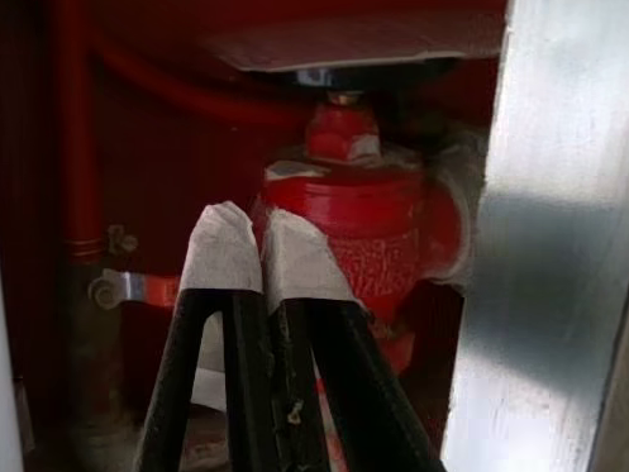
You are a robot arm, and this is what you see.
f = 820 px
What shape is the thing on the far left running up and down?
A long, straight cylinder
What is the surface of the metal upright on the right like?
Smooth and shiny, with a darker grey patch
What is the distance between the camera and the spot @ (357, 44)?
about 456 millimetres
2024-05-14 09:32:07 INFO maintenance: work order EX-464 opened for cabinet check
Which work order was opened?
The work order opened was EX-464.
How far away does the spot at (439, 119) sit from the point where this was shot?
about 575 millimetres
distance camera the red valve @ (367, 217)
about 470 millimetres
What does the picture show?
A black gripper with white-covered tips reaches toward red pipework and a red fitting in a dark red space, beside a silvery metal upright.
